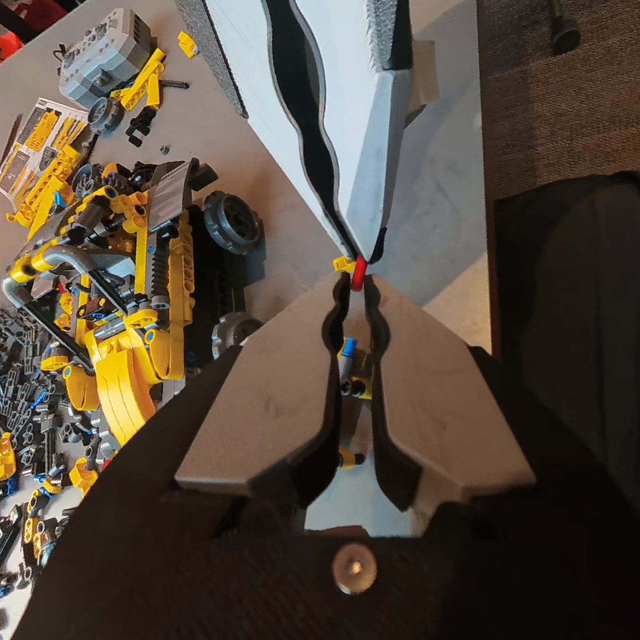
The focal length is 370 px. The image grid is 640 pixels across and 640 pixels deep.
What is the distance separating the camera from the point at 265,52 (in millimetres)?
117

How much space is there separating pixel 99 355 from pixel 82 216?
7.3cm

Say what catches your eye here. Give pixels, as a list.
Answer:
- tiny yellow connector [340,263]

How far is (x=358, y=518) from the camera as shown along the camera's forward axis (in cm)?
16.7

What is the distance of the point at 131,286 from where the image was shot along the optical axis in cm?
21.9

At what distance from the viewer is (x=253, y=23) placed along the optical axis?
11.4 cm

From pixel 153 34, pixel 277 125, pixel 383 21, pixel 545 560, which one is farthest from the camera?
pixel 153 34

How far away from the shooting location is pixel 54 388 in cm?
30.8

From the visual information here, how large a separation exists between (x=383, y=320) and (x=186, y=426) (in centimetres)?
5.6

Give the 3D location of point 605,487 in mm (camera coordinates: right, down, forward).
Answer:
(50, 29, 59)

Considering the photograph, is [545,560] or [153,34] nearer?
[545,560]

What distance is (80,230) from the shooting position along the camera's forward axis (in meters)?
0.18

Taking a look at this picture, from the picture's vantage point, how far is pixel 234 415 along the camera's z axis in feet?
0.26

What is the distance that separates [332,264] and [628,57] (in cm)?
104.3

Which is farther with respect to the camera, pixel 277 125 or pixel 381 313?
pixel 277 125

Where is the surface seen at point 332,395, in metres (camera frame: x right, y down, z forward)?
(0.004, 0.016, 0.082)

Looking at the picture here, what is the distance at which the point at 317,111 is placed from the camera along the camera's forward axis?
0.431 ft
